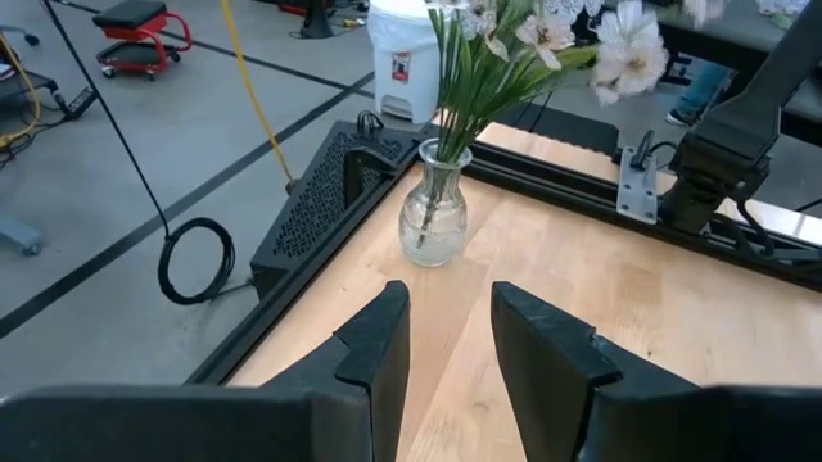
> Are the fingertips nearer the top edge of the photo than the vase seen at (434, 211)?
No.
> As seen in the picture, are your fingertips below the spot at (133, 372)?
No.
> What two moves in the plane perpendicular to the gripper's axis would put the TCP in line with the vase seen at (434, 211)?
0.9 centimetres right, 6.5 centimetres down.
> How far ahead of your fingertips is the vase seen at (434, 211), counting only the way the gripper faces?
30.7 centimetres forward.
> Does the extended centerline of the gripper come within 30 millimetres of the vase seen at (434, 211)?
no
